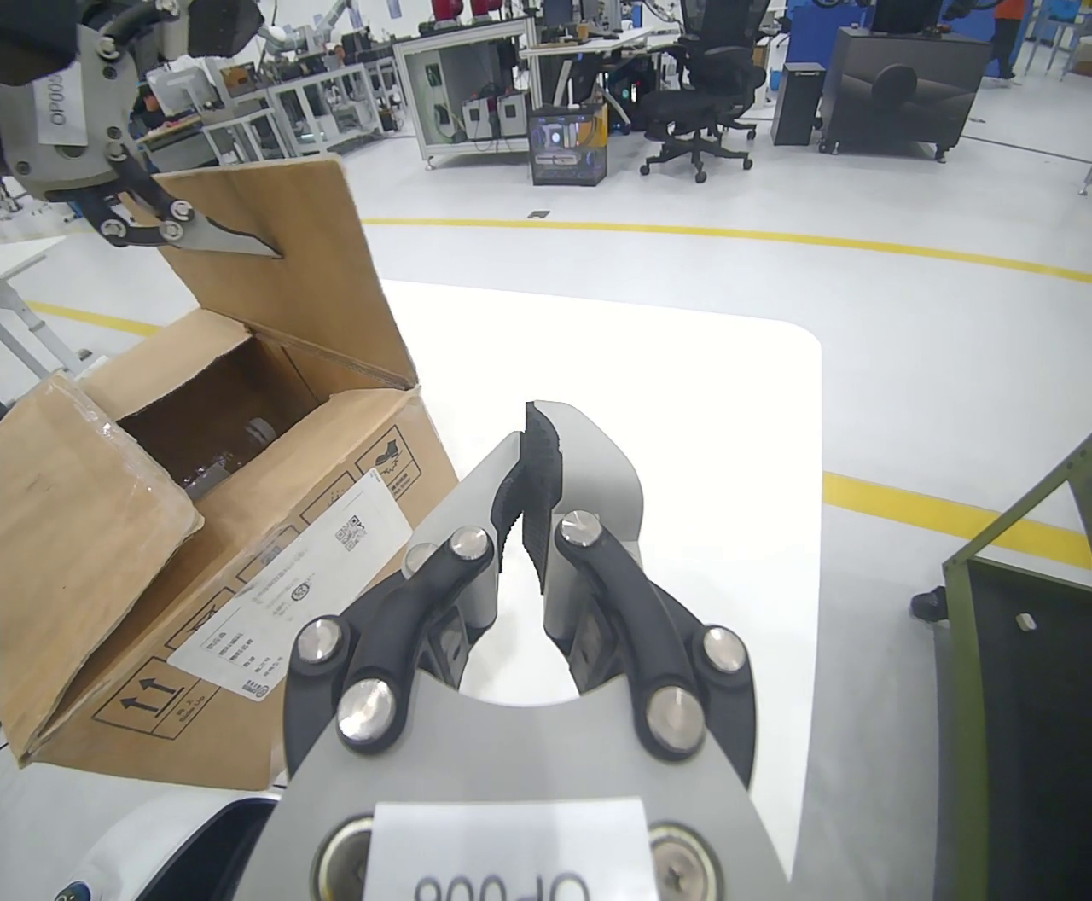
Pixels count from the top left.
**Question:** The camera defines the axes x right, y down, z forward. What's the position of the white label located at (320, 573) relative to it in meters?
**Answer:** (-0.126, 0.081, 0.244)

